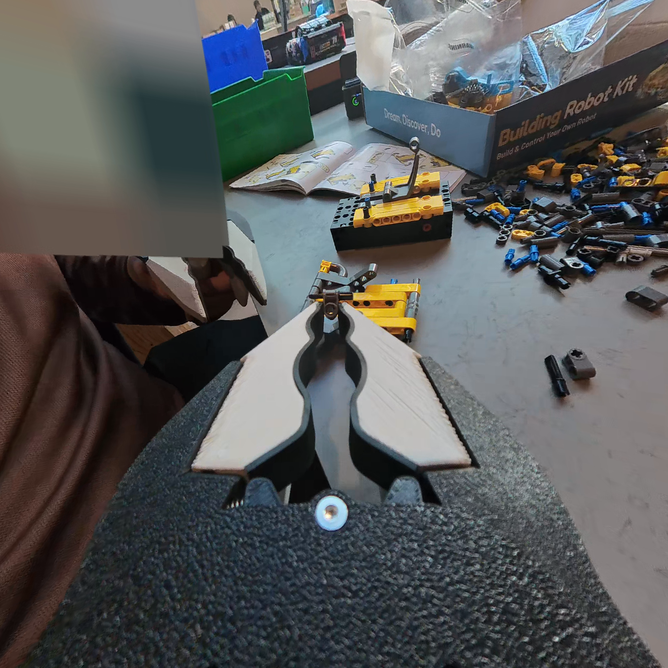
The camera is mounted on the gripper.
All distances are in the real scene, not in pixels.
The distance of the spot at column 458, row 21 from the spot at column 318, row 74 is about 453 mm.
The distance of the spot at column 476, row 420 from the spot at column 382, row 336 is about 45 mm.
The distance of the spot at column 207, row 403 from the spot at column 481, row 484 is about 71 mm.
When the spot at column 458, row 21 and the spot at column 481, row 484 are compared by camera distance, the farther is the spot at column 458, row 21.
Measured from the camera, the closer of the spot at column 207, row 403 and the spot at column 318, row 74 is the spot at column 207, row 403.
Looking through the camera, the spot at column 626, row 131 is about 281 mm away.
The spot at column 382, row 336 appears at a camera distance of 109 mm.
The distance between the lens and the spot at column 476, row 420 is 75 mm.
